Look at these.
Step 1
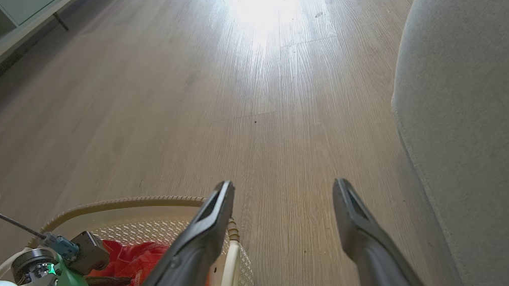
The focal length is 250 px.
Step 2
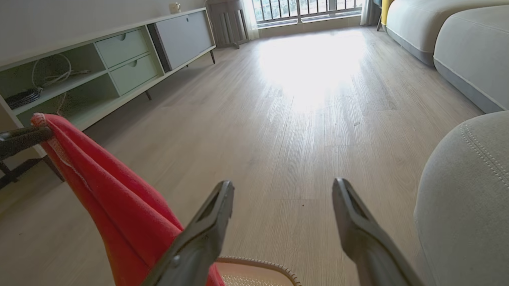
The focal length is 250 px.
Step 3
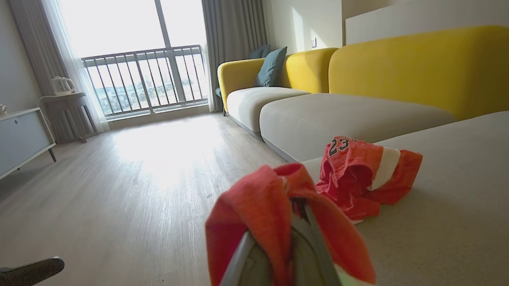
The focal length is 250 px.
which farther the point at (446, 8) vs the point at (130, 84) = point at (130, 84)
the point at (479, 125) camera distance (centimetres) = 65.1
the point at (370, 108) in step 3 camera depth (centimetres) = 103.7
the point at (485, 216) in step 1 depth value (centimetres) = 16.6
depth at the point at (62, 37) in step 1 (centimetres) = 155.2
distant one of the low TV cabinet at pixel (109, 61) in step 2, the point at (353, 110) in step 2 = low TV cabinet at pixel (109, 61) in step 2
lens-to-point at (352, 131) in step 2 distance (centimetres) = 103.0
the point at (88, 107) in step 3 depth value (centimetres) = 322.4
